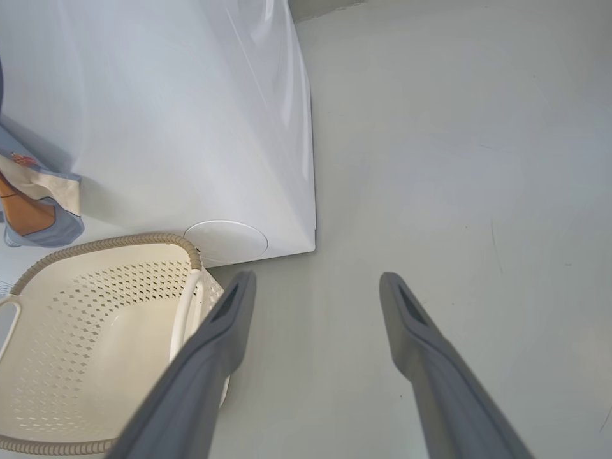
The distance between the lens and the point at 18,396 is 365 mm.
The scene depth at the point at 377,326 is 374 mm.
From the viewpoint of this photo, the point at 580,406 is 283 mm away.
In this image, the depth of the point at 62,136 is roughly 274 mm.
The distance from the camera to the point at 96,116 is 241 mm.
The estimated depth of the point at 336,346 from the camera is 376 mm.
The point at 377,326 and the point at 18,396 sit about 448 mm from each other.
